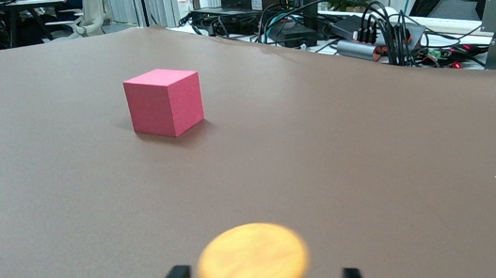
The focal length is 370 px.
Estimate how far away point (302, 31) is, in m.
0.889
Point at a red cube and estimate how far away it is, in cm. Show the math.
Position in the image: (164, 96)
Edges: (129, 108), (200, 98)
Size in the image = √((200 − 129)² + (108 − 98)²) = 72 px
Actual size ≈ 7.9 cm
Depth = focal length × actual size ÷ size in the image = 370 × 7.9 ÷ 72 = 40.6 cm
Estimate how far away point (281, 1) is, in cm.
111.8
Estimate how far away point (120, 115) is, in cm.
46.7
